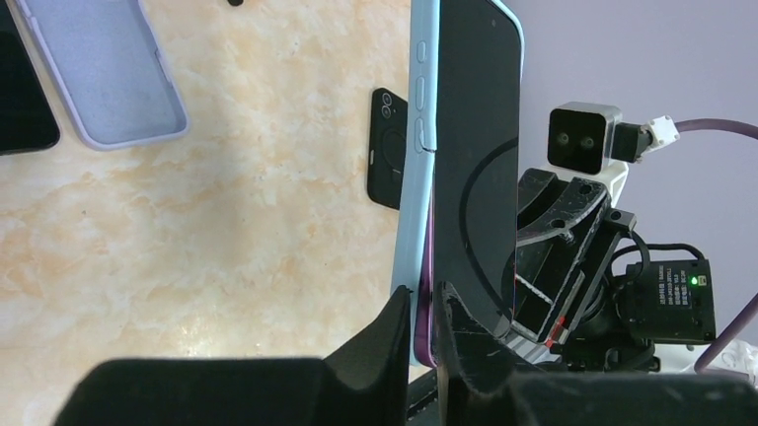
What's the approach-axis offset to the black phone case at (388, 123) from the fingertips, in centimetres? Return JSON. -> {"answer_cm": 37.9}
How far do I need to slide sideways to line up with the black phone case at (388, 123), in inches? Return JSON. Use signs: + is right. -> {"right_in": -1.9}
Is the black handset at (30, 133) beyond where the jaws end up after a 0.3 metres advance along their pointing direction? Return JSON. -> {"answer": false}
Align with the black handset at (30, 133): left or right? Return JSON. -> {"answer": "left"}
